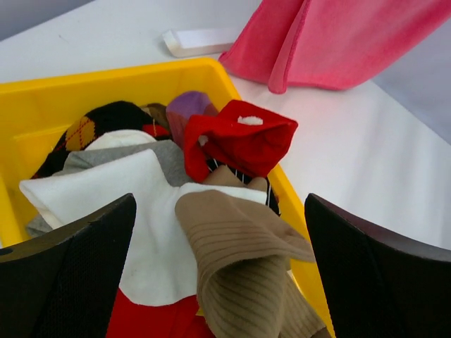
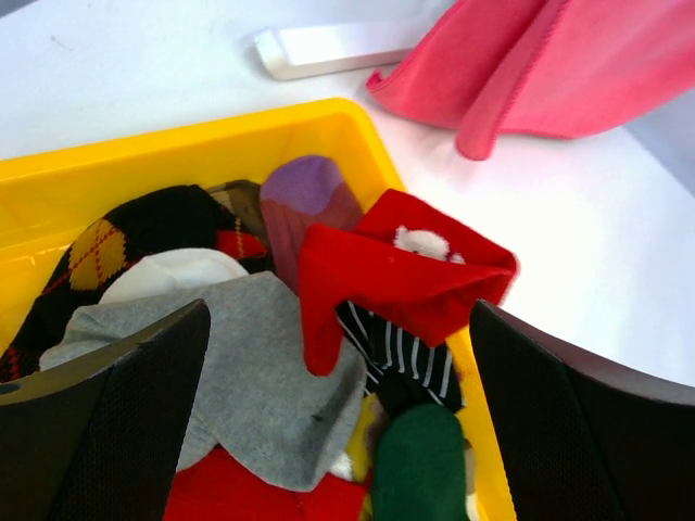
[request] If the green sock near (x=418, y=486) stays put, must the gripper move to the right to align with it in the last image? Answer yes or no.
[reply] Yes
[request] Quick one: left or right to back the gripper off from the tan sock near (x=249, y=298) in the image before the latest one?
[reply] left
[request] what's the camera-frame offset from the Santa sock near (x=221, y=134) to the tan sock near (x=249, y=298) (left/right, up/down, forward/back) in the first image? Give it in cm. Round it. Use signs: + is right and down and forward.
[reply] 2, 11, -5
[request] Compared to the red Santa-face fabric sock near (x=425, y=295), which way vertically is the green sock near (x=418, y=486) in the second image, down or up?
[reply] down
